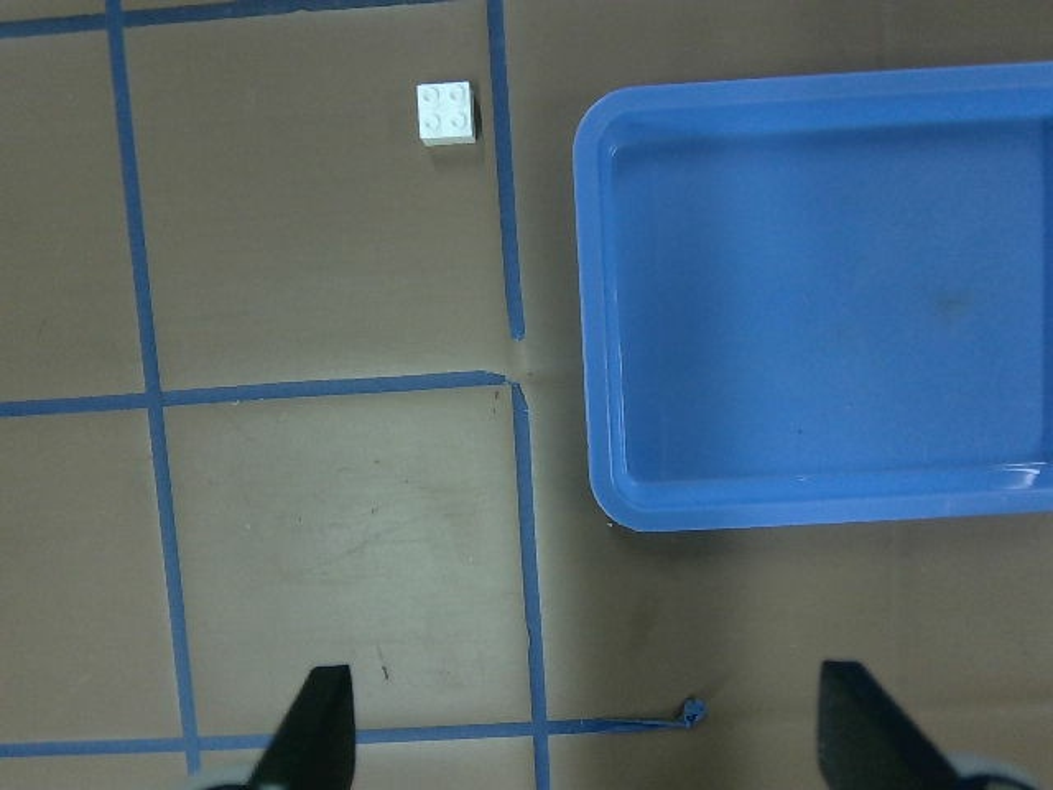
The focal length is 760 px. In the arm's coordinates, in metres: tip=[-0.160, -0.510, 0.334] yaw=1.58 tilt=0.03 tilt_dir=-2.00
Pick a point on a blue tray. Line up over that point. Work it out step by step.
Blue tray: pixel (816, 320)
Where the gripper would land: (566, 437)
Error right in the picture ≈ 0.160 m
Error up in the picture ≈ 0.076 m
Picture right, in the arm's axes = (cos(yaw), sin(yaw)) = (cos(1.58), sin(1.58)) = (-0.009, 1.000)
Picture up, in the arm's axes = (-sin(yaw), cos(yaw)) = (-1.000, -0.009)
Move = error right × picture right + error up × picture up = 0.160 × (-0.009, 1.000) + 0.076 × (-1.000, -0.009) = (-0.077, 0.159) m
Target = tip + move = (-0.160, -0.510) + (-0.077, 0.159) = (-0.237, -0.351) m
Length of the move = √((-0.077)² + 0.159²) = 0.177 m
Lined up before moving (within 0.02 m)? 0.177 ≥ 0.02, so no
